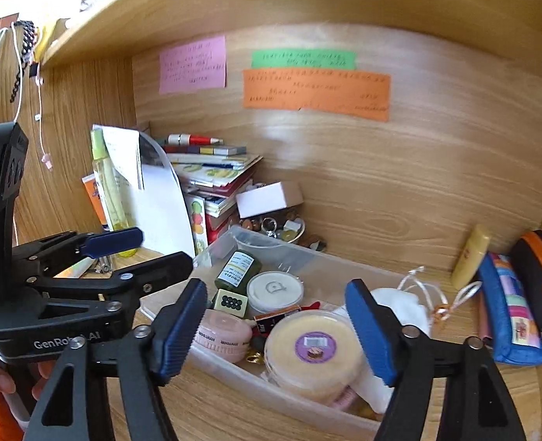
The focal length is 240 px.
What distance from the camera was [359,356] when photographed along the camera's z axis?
13.1 centimetres

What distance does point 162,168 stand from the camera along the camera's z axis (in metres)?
0.28

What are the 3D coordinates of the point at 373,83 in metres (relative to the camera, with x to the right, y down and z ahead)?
(0.131, -0.175, 0.252)

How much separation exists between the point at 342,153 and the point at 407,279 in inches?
7.47

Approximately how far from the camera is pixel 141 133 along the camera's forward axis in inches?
8.37

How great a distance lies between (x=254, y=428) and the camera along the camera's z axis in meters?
0.16

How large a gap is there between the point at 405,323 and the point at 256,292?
16.1 centimetres

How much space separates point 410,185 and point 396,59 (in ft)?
0.57

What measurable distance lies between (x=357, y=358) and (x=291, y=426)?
10.7 cm

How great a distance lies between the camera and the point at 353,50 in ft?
0.78

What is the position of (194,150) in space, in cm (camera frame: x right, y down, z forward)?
(-11.7, -10.7, 34.5)

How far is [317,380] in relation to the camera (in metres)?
0.12

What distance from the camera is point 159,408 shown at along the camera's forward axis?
0.135 feet

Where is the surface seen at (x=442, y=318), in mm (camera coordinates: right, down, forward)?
(145, 83, 153)

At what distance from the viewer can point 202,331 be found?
18.8cm

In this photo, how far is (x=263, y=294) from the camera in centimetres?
25.8

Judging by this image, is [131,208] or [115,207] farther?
[131,208]

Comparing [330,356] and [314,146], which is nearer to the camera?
[330,356]

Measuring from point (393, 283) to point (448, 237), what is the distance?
16.7cm

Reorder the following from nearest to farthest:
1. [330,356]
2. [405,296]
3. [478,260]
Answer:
[330,356]
[405,296]
[478,260]

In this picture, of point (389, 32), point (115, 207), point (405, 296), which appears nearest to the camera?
point (405, 296)

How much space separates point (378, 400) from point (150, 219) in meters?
0.38

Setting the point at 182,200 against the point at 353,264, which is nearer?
the point at 353,264
